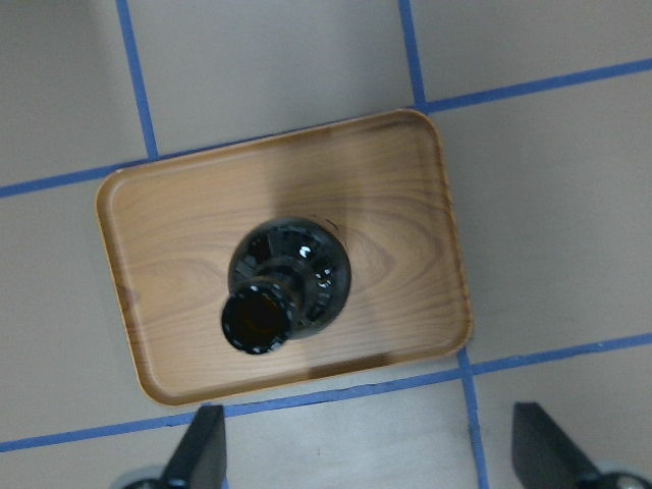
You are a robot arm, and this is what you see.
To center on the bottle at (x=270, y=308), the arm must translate left.
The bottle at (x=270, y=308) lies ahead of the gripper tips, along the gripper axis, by 3.9 centimeters.
